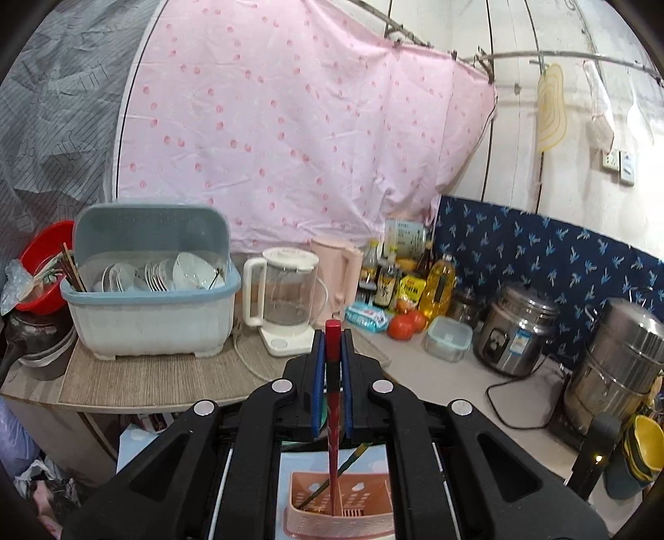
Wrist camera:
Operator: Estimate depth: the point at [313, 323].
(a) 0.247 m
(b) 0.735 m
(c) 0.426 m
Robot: (b)
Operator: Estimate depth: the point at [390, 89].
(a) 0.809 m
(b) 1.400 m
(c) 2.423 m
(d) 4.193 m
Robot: (a)
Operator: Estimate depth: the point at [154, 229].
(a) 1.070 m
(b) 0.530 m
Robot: (b)
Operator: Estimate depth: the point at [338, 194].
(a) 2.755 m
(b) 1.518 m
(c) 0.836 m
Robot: (c)
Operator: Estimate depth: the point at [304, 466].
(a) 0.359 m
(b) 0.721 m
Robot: (a)
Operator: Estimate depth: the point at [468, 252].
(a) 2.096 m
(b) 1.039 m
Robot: (b)
